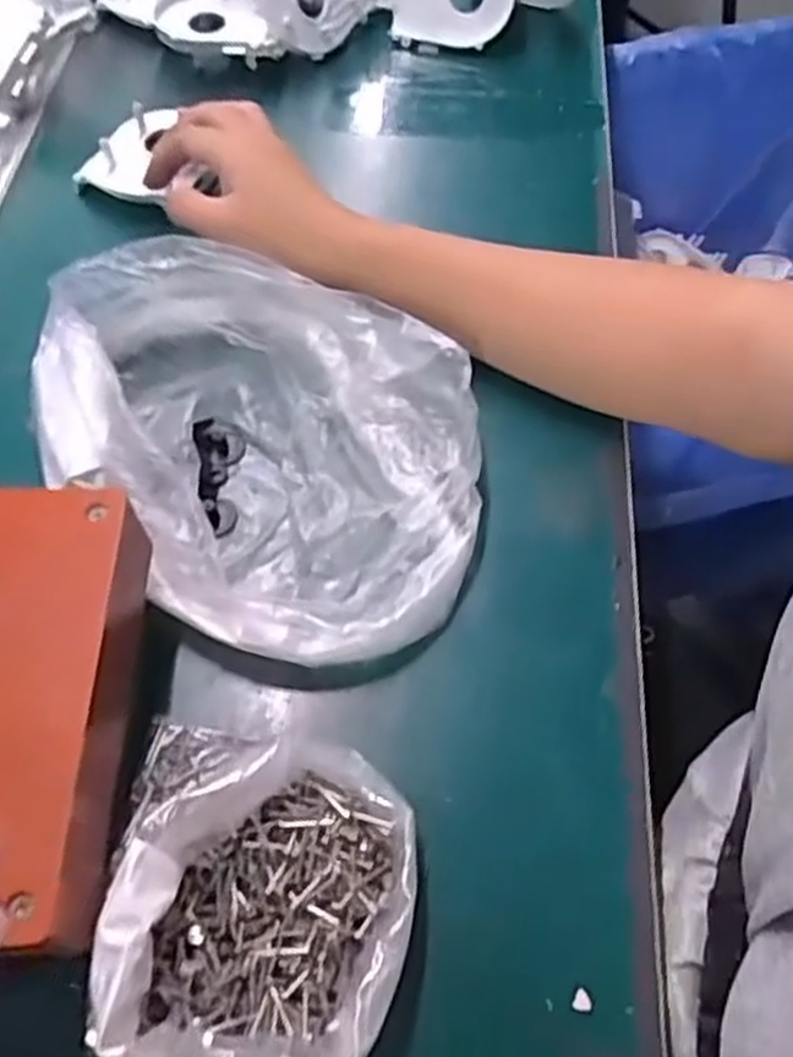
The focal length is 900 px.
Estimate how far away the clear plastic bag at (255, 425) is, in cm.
40.4
